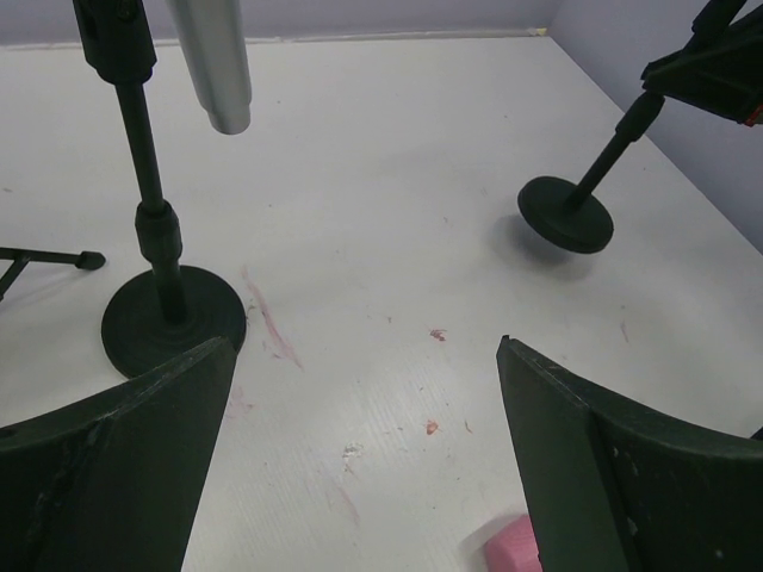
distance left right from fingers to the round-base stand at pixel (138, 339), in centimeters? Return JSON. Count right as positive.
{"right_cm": -18.3}

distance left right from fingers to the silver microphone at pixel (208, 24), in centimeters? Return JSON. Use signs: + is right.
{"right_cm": -7.6}

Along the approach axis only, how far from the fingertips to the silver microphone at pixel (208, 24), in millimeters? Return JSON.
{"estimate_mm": 152}

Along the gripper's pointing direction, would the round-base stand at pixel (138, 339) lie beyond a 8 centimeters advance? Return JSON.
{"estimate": true}

